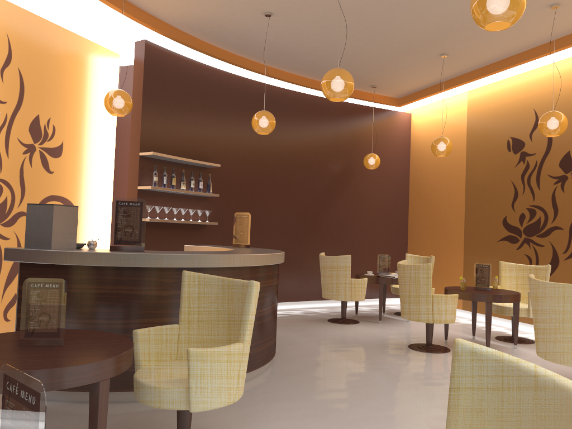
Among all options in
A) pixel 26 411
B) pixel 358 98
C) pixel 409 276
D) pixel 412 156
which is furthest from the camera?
pixel 412 156

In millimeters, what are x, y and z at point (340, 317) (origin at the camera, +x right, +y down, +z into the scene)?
(862, 1623, 7843)

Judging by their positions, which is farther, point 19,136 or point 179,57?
point 179,57

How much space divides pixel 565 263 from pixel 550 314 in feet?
11.0

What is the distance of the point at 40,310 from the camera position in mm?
2478

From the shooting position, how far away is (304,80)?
8570mm

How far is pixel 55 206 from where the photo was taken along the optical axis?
12.2 ft

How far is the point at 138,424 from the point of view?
324cm

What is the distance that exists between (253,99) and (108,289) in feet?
17.2

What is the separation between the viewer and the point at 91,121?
22.2 ft

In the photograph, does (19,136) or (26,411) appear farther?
(19,136)

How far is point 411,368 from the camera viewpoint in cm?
490

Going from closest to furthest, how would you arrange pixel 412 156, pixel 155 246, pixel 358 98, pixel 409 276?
pixel 409 276
pixel 155 246
pixel 358 98
pixel 412 156

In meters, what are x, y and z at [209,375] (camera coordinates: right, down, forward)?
(-0.39, 0.83, 2.56)

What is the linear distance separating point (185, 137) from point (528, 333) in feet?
18.6

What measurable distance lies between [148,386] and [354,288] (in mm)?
4832

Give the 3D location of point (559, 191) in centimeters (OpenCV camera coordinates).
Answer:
(382, -32, 690)

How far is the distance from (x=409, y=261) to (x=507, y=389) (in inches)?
302

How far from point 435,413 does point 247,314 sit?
1.85 metres

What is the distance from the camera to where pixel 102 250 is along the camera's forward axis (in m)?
3.82

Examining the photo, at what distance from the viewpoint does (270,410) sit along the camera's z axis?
3595 millimetres

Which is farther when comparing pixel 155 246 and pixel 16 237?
pixel 155 246

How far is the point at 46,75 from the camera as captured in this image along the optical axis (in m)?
6.10
